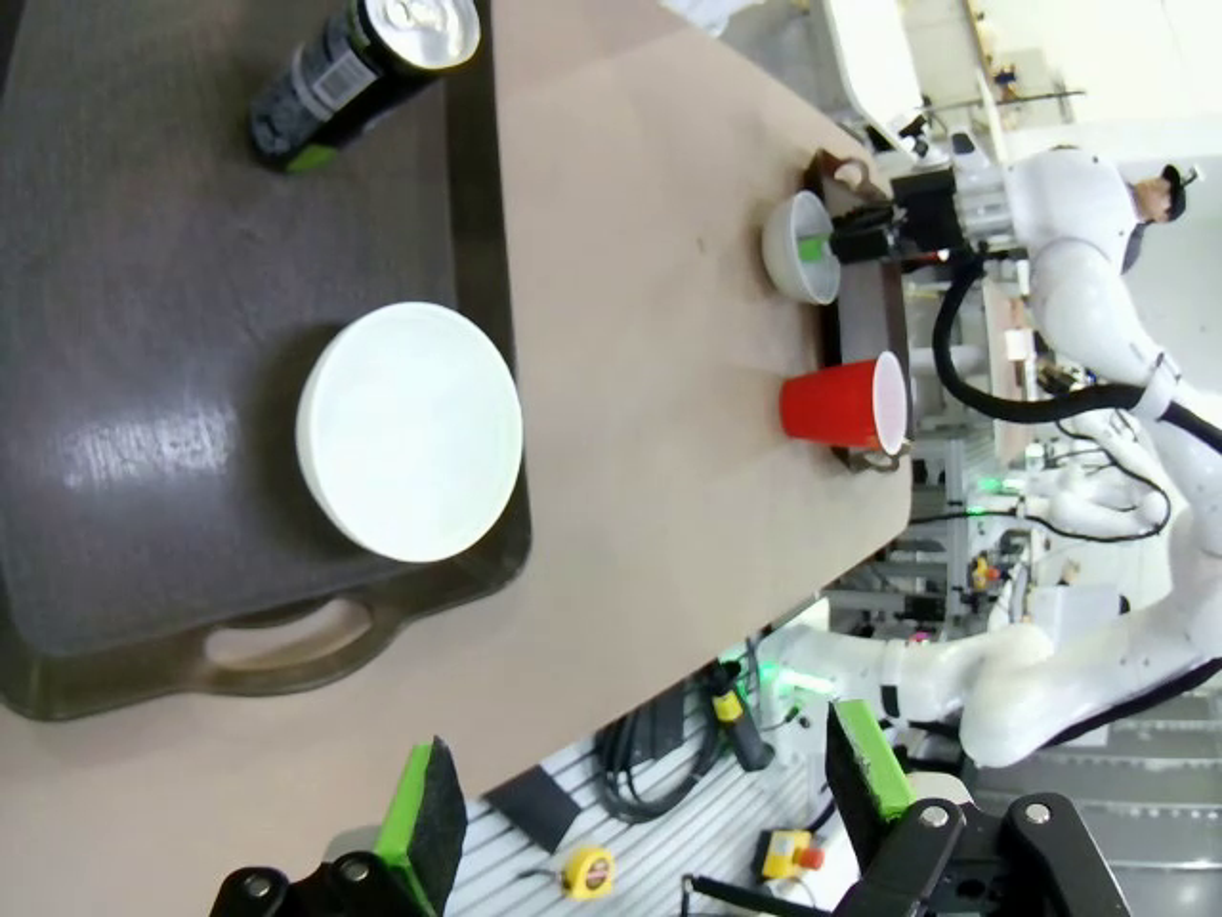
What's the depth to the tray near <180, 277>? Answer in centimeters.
24.9 centimeters.
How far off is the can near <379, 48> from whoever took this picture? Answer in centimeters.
20.1 centimeters.
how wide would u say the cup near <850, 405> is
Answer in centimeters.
7.9 centimeters.
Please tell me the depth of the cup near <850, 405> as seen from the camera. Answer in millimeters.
623 millimeters.
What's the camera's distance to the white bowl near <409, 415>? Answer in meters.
0.288 meters.
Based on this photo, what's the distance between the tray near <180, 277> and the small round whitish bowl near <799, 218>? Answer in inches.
22.6 inches.
